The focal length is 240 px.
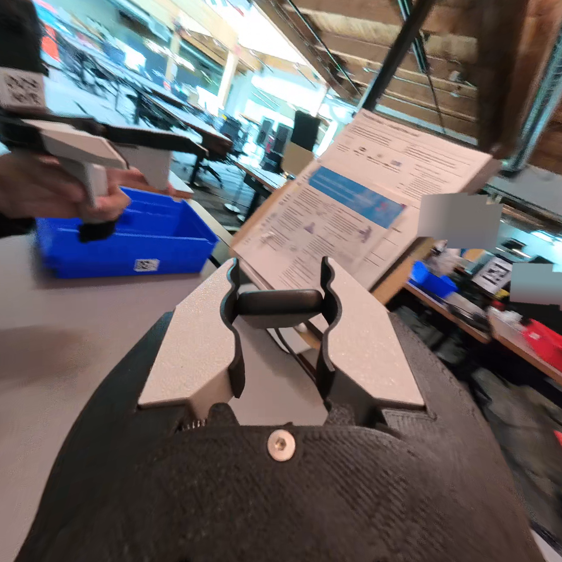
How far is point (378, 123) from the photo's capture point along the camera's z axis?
0.52m

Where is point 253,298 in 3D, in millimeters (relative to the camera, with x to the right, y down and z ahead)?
(-12, 8, 103)

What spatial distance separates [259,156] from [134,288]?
5.21 metres

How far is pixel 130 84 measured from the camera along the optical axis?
11.729 feet

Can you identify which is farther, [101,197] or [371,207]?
[371,207]

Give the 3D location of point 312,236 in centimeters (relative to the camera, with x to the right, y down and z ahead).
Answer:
(6.3, -9.0, 47.5)

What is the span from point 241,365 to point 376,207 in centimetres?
44.2

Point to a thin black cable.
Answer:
(290, 351)

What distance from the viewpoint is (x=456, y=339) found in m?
1.87

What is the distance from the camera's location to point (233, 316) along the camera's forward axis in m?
0.11

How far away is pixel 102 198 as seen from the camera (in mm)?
242

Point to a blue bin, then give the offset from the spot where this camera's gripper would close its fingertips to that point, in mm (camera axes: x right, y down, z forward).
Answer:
(127, 252), offset (-281, -38, 280)

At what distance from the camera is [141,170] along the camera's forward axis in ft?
0.84

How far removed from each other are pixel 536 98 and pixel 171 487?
4492mm

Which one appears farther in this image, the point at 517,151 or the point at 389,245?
the point at 517,151

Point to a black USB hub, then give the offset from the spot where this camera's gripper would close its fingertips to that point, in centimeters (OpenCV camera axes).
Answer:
(279, 304), offset (-0.1, 2.4, -5.1)

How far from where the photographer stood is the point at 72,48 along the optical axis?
3.96 meters

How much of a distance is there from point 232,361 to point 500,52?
4223 mm

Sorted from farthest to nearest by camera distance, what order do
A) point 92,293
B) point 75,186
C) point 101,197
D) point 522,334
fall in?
point 522,334 → point 92,293 → point 101,197 → point 75,186

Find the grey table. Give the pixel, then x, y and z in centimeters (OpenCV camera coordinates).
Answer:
(76, 319), at (-31.0, 5.8, 35.7)

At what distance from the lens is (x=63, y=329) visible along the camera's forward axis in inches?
13.26
